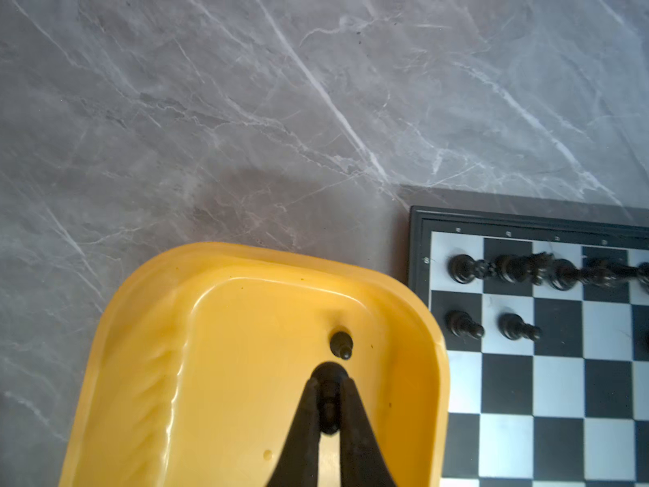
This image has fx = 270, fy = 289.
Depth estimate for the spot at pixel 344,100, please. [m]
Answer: Maybe 0.204 m.
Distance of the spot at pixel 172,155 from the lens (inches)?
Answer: Its depth is about 7.7 in.
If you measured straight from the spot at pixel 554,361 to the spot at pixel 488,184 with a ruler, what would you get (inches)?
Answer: 4.8 in
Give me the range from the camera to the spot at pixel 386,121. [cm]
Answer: It's about 20.5 cm away.
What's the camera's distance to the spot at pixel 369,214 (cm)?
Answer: Estimated at 19.9 cm.
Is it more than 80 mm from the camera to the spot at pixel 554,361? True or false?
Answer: true
